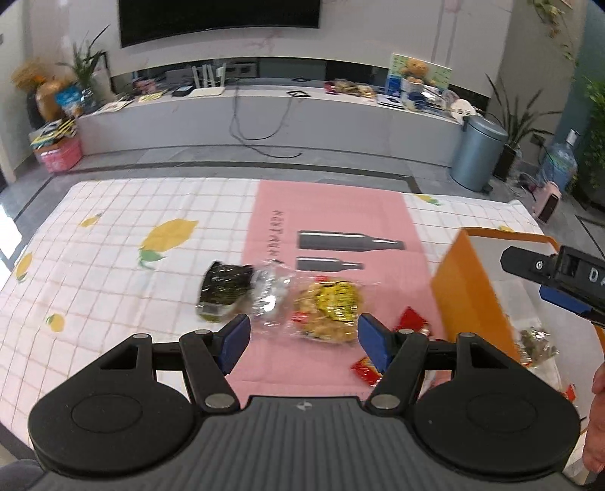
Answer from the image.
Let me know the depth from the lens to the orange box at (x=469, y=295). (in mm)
295 mm
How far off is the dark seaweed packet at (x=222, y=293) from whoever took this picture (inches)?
13.2 in
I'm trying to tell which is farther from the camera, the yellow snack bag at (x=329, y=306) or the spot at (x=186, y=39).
the spot at (x=186, y=39)
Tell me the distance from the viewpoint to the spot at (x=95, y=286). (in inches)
13.7 in
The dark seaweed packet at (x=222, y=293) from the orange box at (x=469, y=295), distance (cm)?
29.9 cm
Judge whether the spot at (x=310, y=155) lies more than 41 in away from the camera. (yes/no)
yes
